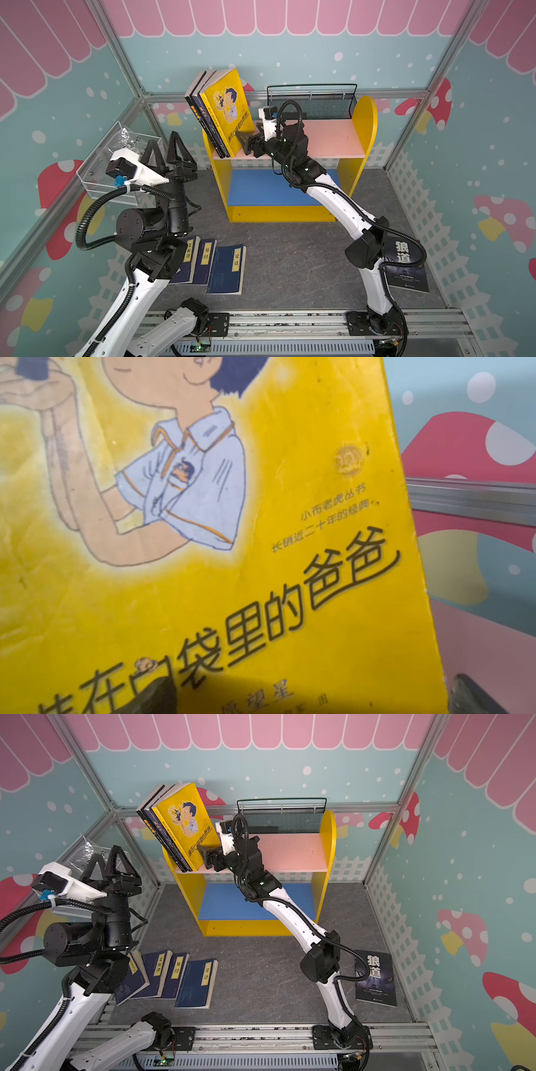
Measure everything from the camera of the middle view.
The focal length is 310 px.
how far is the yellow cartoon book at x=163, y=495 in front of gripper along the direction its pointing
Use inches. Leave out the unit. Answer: 0.8
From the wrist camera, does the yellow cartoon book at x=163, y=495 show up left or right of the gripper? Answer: left
